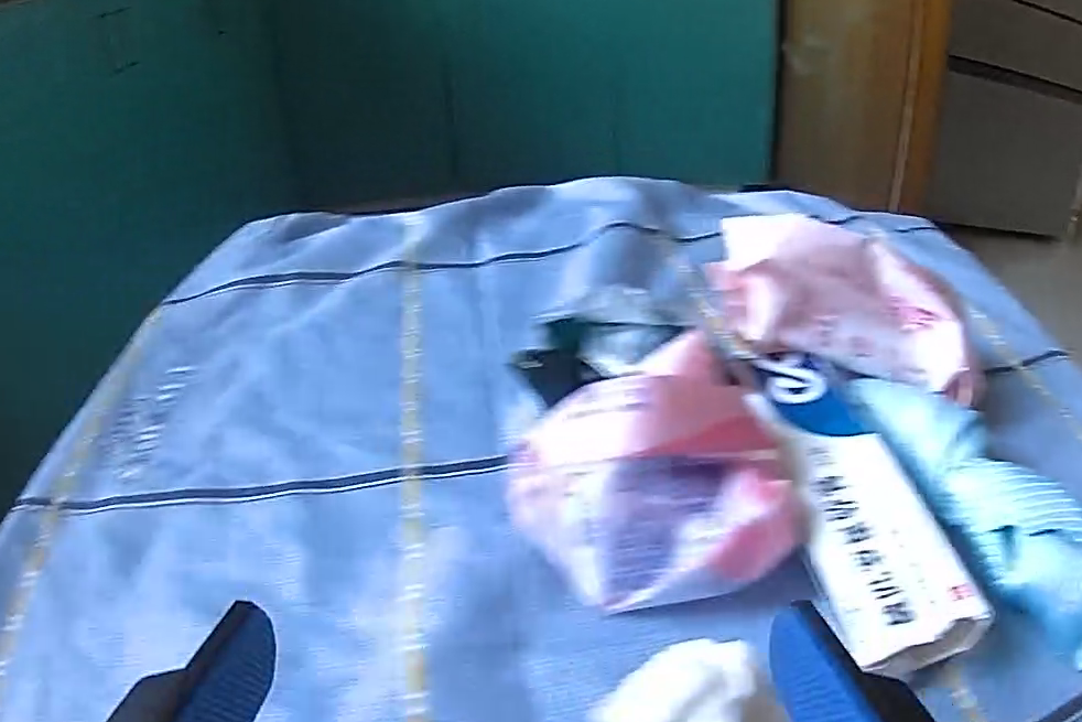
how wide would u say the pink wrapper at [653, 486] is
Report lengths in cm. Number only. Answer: 7.7
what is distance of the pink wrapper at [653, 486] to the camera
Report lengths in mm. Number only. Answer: 187
